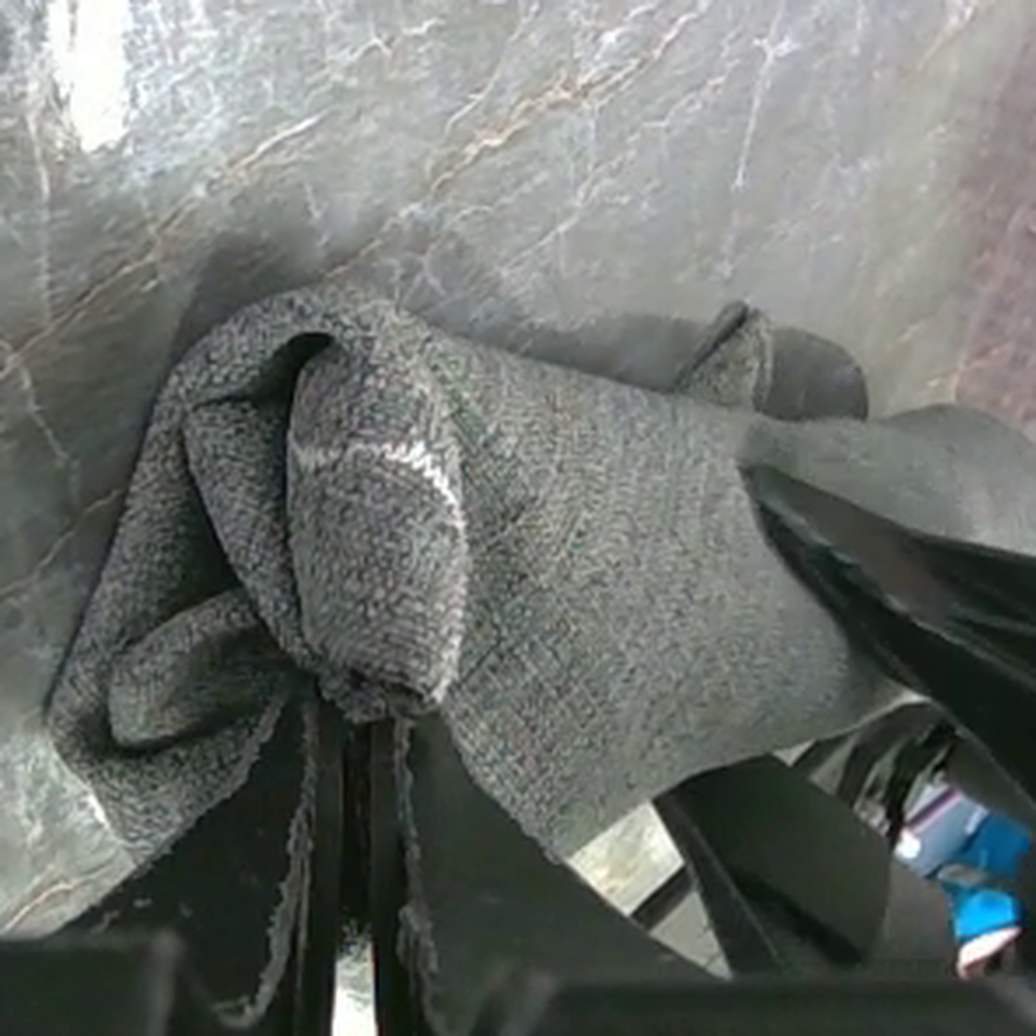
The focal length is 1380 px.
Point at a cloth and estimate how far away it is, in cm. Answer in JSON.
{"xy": [383, 512], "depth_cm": 13.7}
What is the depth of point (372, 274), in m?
0.158
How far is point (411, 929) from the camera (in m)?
0.078
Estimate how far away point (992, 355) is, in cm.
37.6
